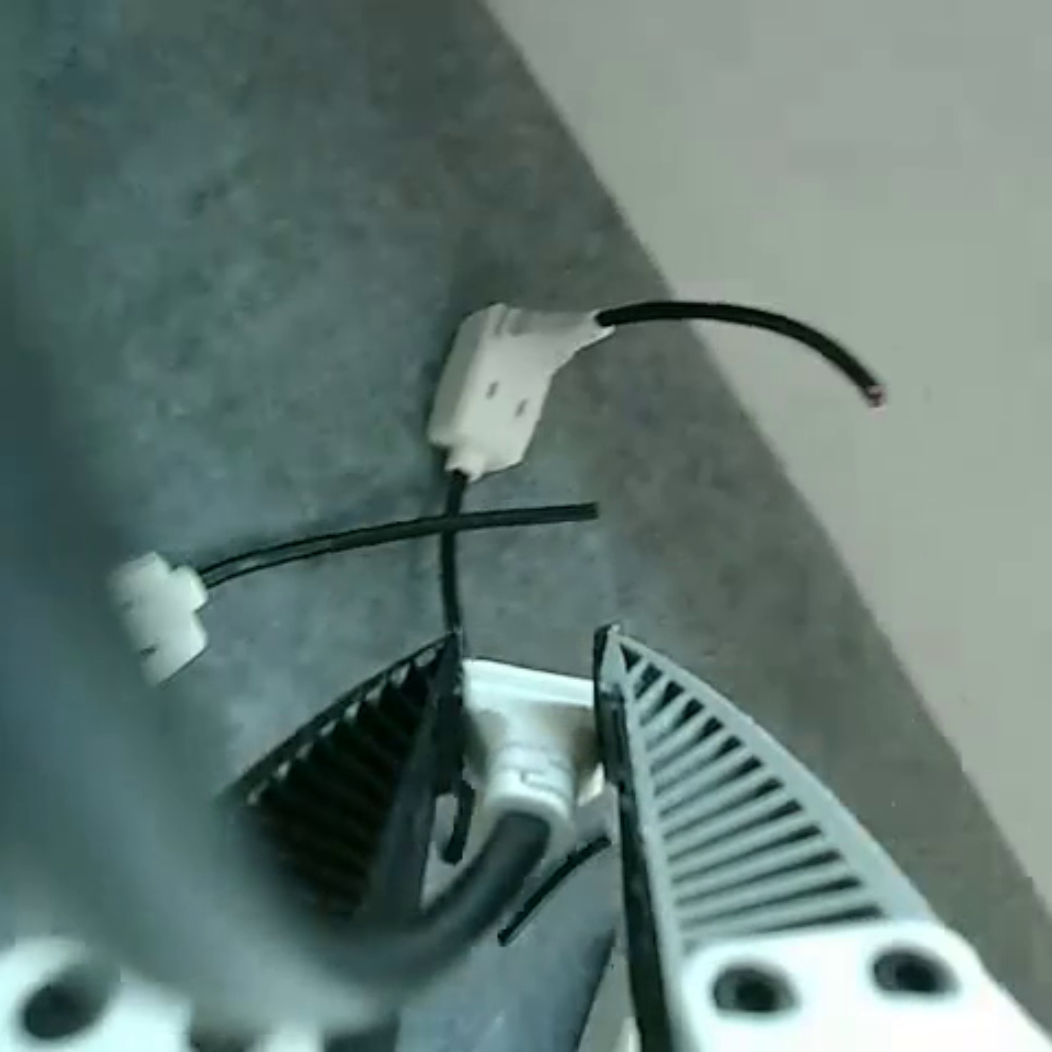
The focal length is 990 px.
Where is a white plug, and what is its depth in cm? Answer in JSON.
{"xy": [509, 351], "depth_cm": 32.4}
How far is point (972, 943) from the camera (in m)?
0.51
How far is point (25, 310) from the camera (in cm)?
24.9
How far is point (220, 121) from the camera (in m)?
0.30
